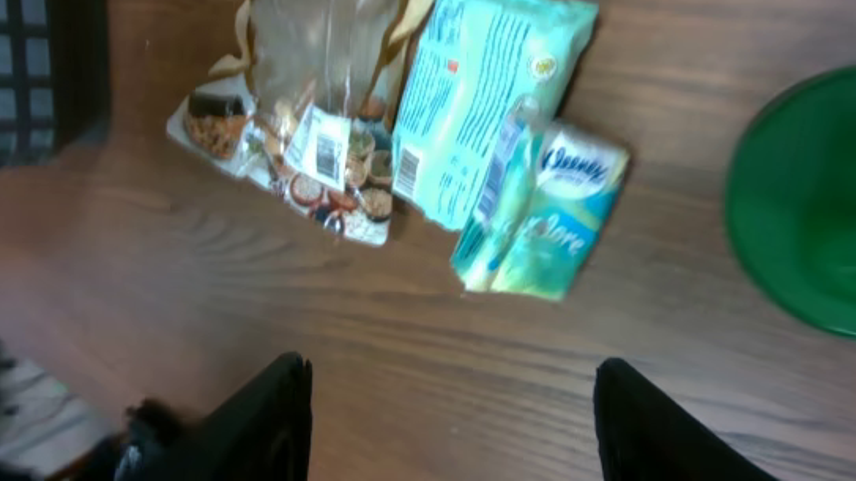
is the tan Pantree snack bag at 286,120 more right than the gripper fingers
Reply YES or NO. NO
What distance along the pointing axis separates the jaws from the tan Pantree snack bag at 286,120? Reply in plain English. The approach depth from the fingertips to the tan Pantree snack bag at 286,120 is about 200 mm.
